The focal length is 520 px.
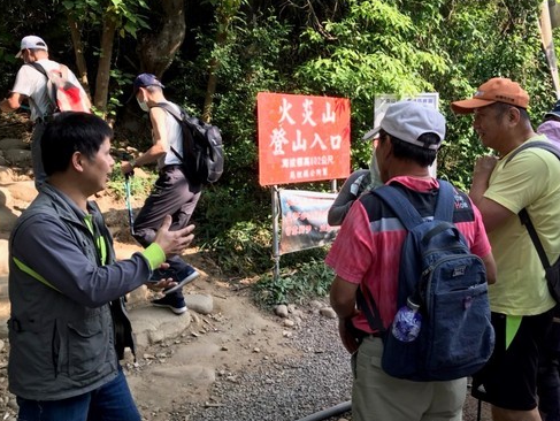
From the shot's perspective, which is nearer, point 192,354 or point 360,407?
point 360,407

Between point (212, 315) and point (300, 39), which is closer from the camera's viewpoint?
point (212, 315)

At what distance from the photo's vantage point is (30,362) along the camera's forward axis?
176 cm

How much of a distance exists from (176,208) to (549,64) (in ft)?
25.1

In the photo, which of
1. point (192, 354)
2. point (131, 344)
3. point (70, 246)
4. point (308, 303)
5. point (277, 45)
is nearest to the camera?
point (70, 246)

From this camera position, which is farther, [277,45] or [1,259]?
[277,45]

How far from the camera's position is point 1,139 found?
7.19 m

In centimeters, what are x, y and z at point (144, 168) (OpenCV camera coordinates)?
(-178, -55, 690)

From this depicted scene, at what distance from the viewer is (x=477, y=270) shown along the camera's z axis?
1.73 m

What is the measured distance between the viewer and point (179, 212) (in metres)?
4.31

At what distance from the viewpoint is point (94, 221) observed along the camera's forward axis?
2.04m

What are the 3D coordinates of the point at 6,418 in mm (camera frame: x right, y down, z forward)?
(-1620, 1229, 3165)

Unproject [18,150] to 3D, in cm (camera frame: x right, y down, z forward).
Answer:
(-341, -79, 691)

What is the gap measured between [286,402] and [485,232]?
195cm

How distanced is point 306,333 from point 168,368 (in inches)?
50.8

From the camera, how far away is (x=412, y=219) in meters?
1.75

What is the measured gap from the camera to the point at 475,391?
2.42 metres

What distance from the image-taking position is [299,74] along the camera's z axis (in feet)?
21.0

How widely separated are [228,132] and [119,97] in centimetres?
213

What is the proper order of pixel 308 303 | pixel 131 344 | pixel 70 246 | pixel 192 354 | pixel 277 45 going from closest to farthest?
pixel 70 246
pixel 131 344
pixel 192 354
pixel 308 303
pixel 277 45

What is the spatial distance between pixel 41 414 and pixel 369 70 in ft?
17.5

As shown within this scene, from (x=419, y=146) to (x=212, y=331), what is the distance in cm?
312

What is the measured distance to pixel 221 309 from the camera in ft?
15.8
